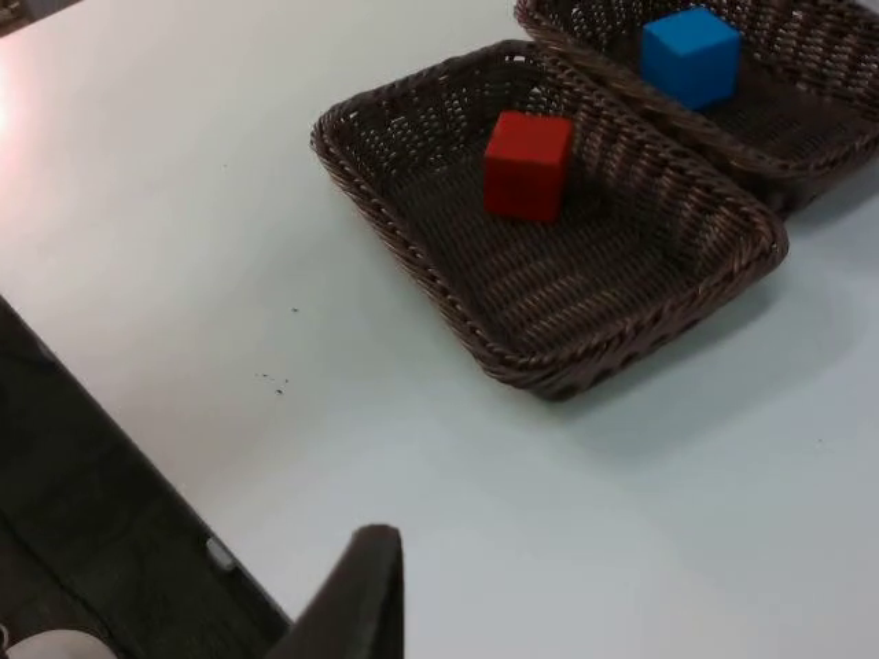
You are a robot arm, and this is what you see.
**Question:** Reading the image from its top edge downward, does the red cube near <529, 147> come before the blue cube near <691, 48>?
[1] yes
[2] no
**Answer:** 2

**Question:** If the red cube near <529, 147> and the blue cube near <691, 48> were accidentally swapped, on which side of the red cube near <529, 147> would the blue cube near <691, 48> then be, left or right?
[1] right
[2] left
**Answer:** 2

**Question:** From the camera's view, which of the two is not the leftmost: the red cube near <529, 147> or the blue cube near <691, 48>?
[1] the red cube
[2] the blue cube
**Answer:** 2

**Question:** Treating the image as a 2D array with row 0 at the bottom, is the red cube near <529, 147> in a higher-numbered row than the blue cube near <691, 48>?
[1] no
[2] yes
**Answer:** 1

